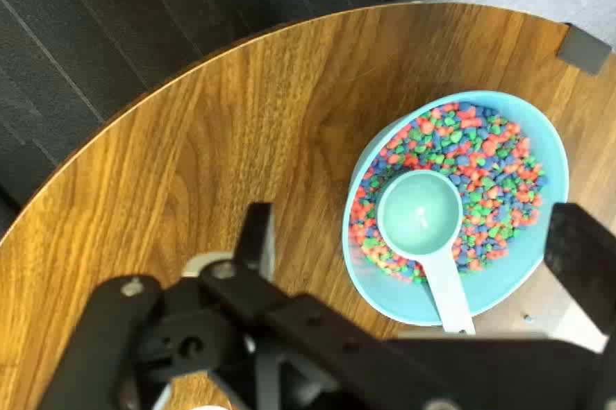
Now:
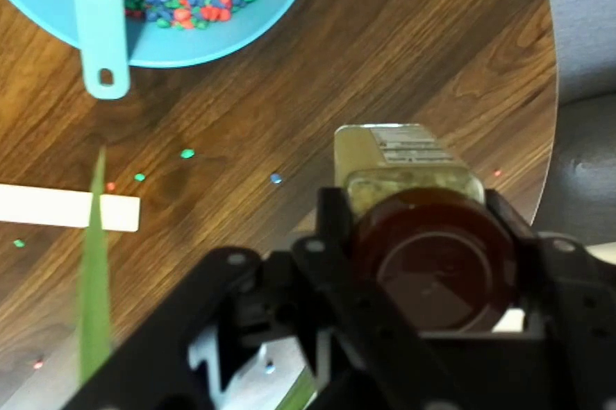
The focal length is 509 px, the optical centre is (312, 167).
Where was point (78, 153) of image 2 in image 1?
hidden
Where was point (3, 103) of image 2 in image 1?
hidden
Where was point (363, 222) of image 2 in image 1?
moved
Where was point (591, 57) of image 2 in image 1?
hidden
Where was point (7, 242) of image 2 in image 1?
out of view
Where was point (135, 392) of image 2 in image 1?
on the gripper
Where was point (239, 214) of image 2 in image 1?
hidden
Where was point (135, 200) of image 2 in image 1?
hidden
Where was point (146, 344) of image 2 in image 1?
on the gripper
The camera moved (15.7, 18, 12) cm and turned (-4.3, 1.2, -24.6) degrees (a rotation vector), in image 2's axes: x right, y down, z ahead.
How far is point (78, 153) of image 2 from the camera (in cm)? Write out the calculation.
In image 1: hidden, so can't triangulate
Estimated depth ~ 36.8 cm
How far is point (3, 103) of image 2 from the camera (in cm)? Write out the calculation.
In image 1: hidden, so can't triangulate
Estimated depth ~ 34.3 cm
